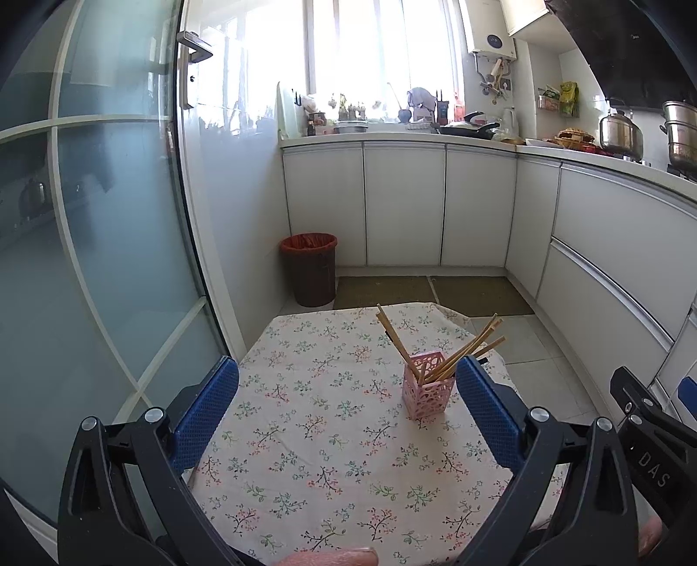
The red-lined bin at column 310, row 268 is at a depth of 117.9 centimeters.
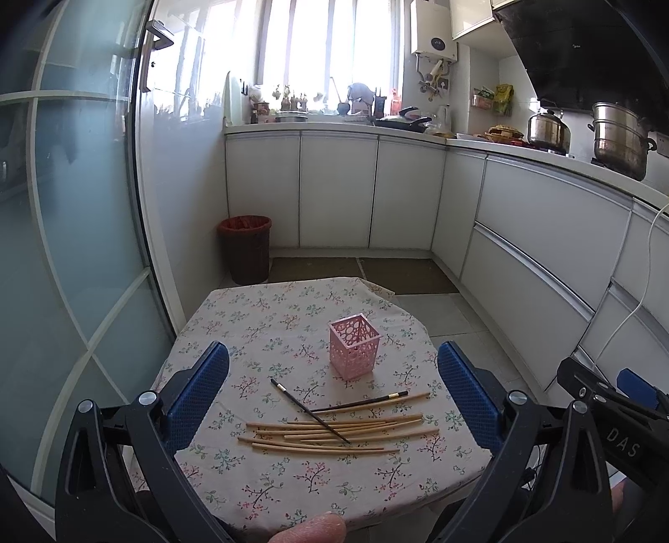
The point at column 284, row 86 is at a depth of 150.2 centimeters.
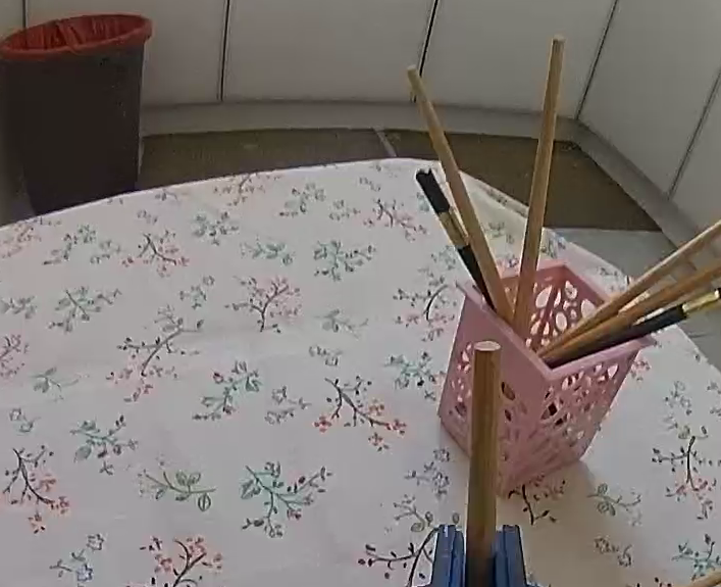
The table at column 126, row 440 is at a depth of 34.3 centimeters.
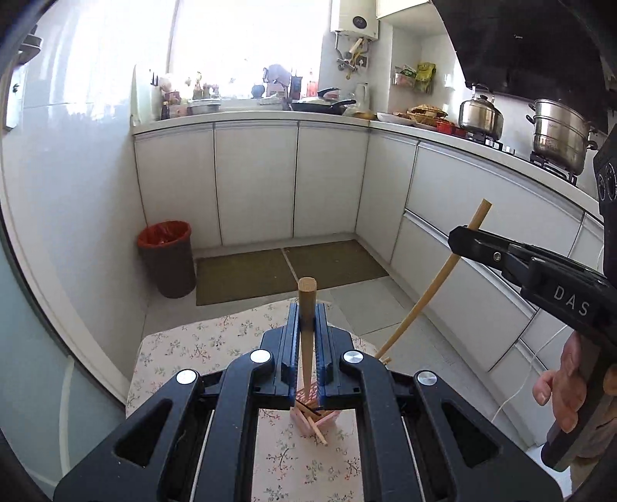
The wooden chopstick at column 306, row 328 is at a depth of 11.7 centimeters.
